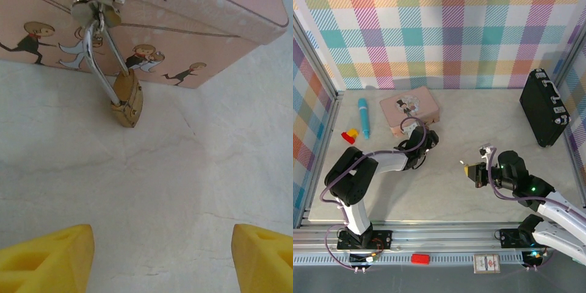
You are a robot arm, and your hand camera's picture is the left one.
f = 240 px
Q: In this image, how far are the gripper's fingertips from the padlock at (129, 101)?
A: 83 millimeters
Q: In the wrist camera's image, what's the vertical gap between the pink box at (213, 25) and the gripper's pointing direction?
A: up 75 millimeters
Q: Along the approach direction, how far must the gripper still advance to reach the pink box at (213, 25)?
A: 77 millimeters
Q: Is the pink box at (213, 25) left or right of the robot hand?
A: right
